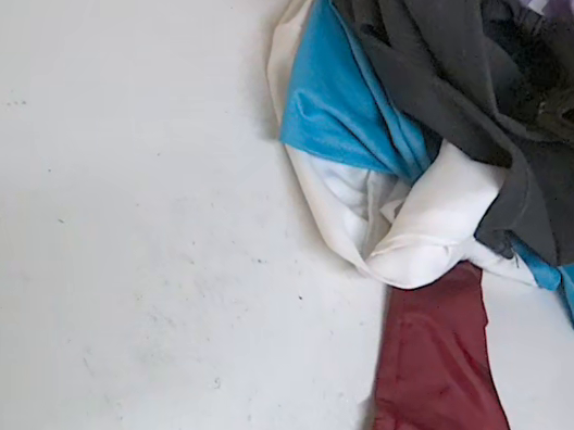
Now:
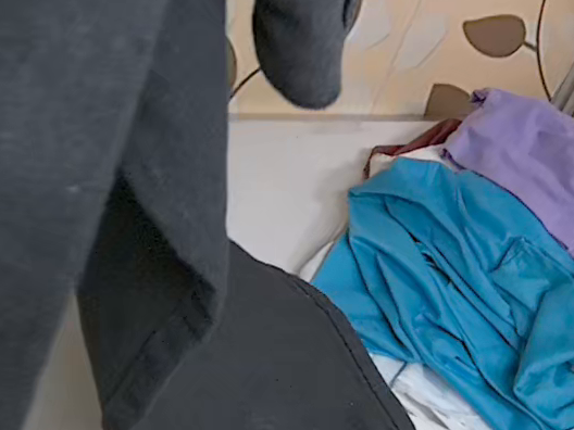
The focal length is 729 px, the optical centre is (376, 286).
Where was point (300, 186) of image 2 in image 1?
out of view
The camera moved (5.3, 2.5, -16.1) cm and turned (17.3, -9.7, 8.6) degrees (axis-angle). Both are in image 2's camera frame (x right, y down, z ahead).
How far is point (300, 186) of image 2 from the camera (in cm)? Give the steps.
Same point in image 1: out of view, so can't triangulate
Depth ≈ 70.9 cm
